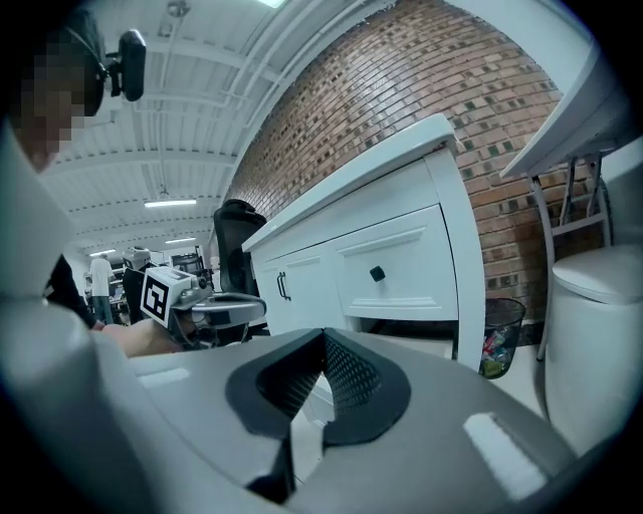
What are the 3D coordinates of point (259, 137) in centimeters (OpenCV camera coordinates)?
(-81.6, -153.0, 158.0)

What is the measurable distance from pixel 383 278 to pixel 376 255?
2.07 inches

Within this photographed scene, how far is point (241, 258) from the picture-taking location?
998mm

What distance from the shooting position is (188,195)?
300.2 centimetres

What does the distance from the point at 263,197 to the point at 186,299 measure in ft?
5.593

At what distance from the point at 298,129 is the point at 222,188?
315.4 cm

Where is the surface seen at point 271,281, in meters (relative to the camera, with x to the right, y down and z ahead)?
(-0.252, 0.129, 0.718)

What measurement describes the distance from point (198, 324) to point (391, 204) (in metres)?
0.392

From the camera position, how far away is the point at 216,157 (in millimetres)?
2168

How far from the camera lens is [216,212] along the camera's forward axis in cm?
85.1

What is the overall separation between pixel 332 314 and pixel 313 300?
0.278 ft

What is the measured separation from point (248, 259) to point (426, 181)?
107.3 cm

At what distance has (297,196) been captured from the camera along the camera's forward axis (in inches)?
46.89

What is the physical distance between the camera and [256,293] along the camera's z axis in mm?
1005

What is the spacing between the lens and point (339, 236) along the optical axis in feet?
1.294

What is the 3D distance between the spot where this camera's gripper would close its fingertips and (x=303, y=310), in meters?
0.485

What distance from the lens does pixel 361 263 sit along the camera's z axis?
1.158ft

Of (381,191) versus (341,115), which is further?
(341,115)

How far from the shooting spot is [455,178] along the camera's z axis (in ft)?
0.621

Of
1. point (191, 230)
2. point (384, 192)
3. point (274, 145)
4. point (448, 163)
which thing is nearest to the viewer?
point (448, 163)

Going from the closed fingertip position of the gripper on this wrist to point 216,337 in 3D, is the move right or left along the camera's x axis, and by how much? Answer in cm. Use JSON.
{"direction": "left", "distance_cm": 17.3}

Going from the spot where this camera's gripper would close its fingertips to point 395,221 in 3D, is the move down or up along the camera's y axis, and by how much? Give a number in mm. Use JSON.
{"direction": "up", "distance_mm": 121}

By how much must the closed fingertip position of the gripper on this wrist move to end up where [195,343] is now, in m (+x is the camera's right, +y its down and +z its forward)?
(-0.191, 0.085, 0.068)

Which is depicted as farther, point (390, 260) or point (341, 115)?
point (341, 115)

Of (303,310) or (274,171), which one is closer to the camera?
(303,310)

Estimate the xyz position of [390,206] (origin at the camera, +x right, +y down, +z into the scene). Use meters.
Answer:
(0.136, -0.100, 0.285)

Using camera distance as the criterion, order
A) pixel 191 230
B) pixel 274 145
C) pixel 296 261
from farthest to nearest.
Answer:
pixel 191 230 > pixel 274 145 > pixel 296 261
